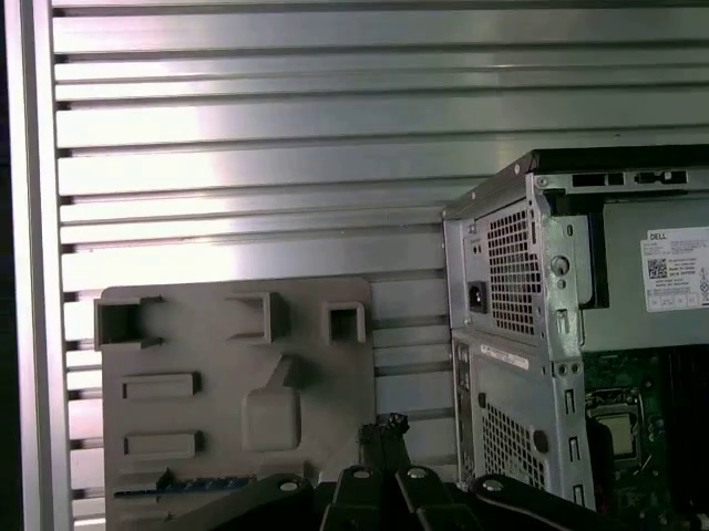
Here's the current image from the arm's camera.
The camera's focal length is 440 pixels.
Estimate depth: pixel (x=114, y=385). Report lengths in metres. about 0.347 meters
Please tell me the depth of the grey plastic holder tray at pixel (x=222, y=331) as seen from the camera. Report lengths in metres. about 0.353 meters
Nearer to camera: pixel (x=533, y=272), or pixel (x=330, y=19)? pixel (x=533, y=272)
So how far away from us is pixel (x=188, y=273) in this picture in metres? about 0.360 meters
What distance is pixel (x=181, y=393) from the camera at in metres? about 0.341 meters
